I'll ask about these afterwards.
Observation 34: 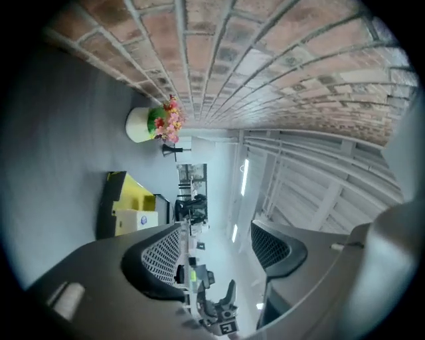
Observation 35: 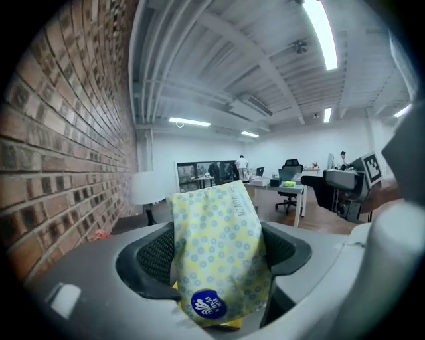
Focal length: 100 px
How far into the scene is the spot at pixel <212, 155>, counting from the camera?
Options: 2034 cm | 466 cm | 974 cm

466 cm

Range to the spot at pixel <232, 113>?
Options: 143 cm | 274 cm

274 cm

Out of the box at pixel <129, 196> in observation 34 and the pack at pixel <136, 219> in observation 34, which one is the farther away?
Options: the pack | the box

the box

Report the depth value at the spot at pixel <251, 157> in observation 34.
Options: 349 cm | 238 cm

349 cm

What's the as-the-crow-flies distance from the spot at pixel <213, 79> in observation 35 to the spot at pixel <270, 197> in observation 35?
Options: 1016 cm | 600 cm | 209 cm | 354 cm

354 cm

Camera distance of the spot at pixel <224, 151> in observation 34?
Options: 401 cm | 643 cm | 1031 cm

401 cm

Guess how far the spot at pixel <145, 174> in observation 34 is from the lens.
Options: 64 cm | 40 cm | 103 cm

40 cm

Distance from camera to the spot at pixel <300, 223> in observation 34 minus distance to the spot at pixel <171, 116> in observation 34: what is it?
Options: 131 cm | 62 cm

131 cm

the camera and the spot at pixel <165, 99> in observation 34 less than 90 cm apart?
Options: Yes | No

Yes

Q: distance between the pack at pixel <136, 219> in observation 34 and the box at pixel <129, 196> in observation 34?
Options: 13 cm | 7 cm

13 cm

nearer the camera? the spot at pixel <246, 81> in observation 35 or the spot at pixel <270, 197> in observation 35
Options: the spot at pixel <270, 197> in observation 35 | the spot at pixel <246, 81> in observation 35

the spot at pixel <246, 81> in observation 35

